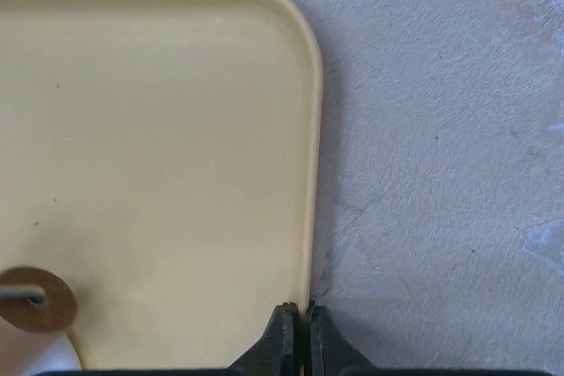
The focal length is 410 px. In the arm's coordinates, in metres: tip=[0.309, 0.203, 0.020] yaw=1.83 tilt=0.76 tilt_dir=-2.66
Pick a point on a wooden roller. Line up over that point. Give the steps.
Wooden roller: pixel (7, 329)
Going straight down, the gripper lands at: (307, 302)
Offset right in the picture ≈ -0.091 m
Offset up in the picture ≈ -0.004 m
Picture right, in the arm's axes = (cos(yaw), sin(yaw)) = (cos(1.83), sin(1.83)) = (-0.256, 0.967)
Picture up, in the arm's axes = (-sin(yaw), cos(yaw)) = (-0.967, -0.256)
Move = offset right · picture right + offset up · picture up = -0.091 · (-0.256, 0.967) + (-0.004) · (-0.967, -0.256) = (0.027, -0.087) m
Goal = tip + move = (0.309, 0.203) + (0.027, -0.087) = (0.336, 0.116) m
Distance to move = √(0.027² + (-0.087)²) = 0.091 m
Lined up already (within 0.02 m)? 0.091 ≥ 0.02, so no
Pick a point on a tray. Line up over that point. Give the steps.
Tray: pixel (110, 119)
Going straight down, the gripper lands at: (307, 302)
Offset right in the picture ≈ -0.078 m
Offset up in the picture ≈ 0.070 m
Picture right, in the arm's axes = (cos(yaw), sin(yaw)) = (cos(1.83), sin(1.83)) = (-0.256, 0.967)
Picture up, in the arm's axes = (-sin(yaw), cos(yaw)) = (-0.967, -0.256)
Move = offset right · picture right + offset up · picture up = -0.078 · (-0.256, 0.967) + 0.070 · (-0.967, -0.256) = (-0.048, -0.093) m
Goal = tip + move = (0.309, 0.203) + (-0.048, -0.093) = (0.261, 0.110) m
Distance to move = √((-0.048)² + (-0.093)²) = 0.105 m
Lined up already (within 0.02 m)? 0.105 ≥ 0.02, so no
